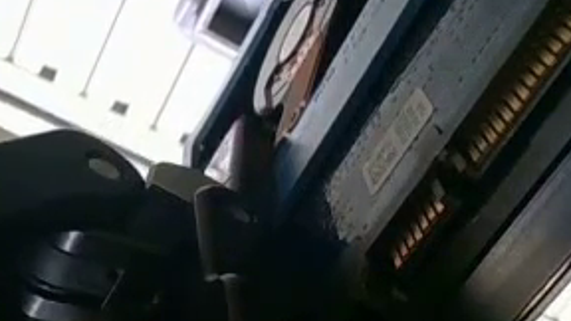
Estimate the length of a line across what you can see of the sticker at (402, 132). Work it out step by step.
Physical size ≈ 1.5 cm
Opposite edges: (367, 183), (427, 97)
Size in pixels = √((427 − 367)² + (183 − 97)²) = 105 px
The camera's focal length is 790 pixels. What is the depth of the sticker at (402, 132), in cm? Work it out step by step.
Distance = focal length × physical size ÷ size in pixels = 790 × 1.5 ÷ 105 = 11.3 cm
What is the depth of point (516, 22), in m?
0.098
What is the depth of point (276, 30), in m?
0.187
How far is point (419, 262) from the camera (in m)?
0.105
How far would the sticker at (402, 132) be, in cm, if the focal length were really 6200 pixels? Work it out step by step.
Distance = focal length × physical size ÷ size in pixels = 6200 × 1.5 ÷ 105 = 88.6 cm
